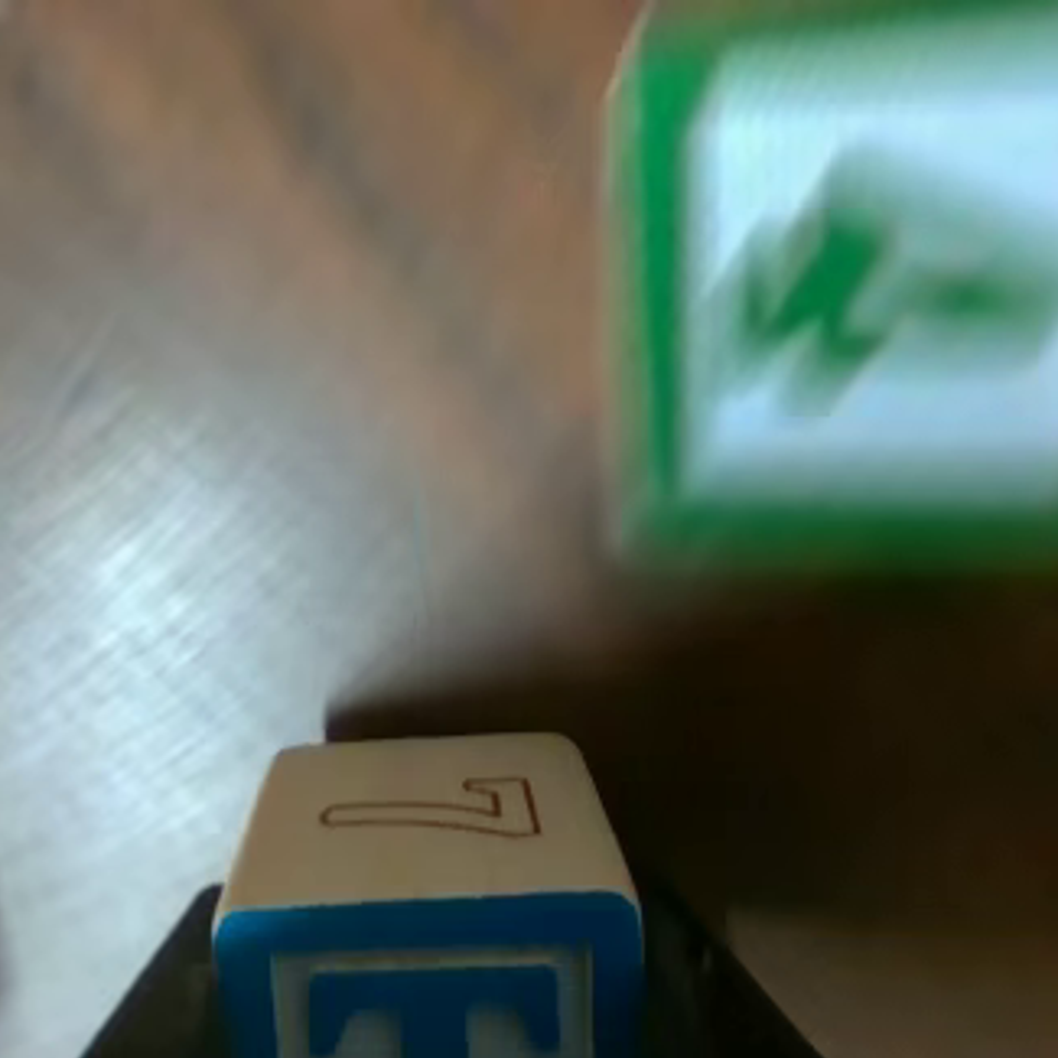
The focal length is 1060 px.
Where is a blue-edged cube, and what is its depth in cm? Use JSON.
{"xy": [431, 932], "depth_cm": 7.2}
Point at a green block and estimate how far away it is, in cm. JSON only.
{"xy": [922, 177], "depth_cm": 5.8}
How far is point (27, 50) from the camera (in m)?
0.097
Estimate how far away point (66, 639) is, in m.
0.112
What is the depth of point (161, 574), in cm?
10.8
